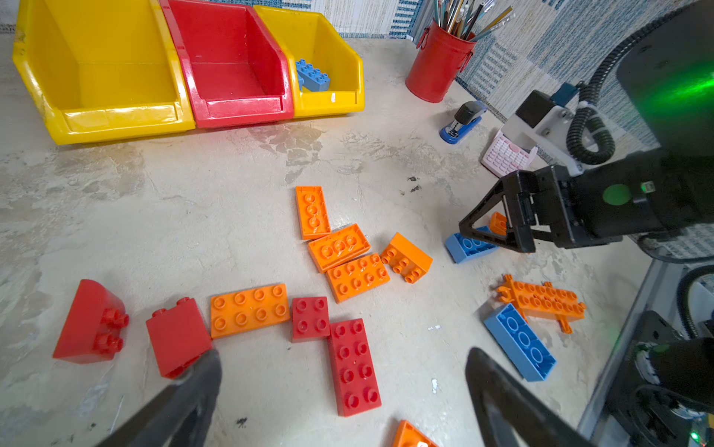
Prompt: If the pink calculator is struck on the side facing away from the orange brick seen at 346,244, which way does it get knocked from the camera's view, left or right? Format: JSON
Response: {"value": "left"}

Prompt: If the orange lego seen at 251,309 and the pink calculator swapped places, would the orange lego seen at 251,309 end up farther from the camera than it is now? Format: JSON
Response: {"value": "yes"}

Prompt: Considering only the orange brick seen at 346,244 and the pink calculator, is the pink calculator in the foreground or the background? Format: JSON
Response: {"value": "the background"}

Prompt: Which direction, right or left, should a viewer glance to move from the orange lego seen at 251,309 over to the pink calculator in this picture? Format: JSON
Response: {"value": "right"}

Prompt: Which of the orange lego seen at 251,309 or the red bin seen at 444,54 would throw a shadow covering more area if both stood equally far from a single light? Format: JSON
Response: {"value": "the red bin"}

